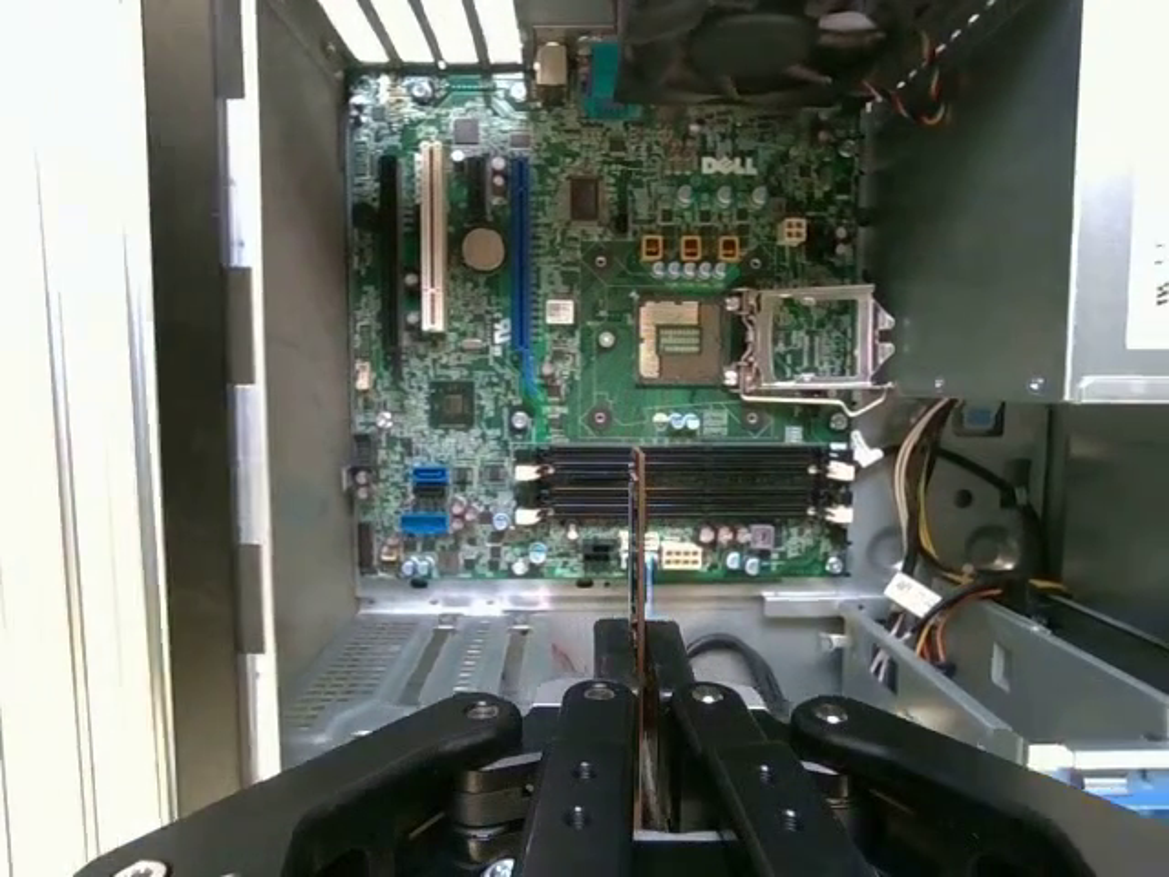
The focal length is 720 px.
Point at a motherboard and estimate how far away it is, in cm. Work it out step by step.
Location: (574, 265)
Opposite edges: (607, 44), (607, 576)
Size in pixels = 576 − 44 = 532 px
True size ≈ 24.5 cm
Depth = focal length × true size / size in pixels = 720 × 24.5 / 532 = 33.2 cm
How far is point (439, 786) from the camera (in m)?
0.101
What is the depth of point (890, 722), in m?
0.107
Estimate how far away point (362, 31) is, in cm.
30.7
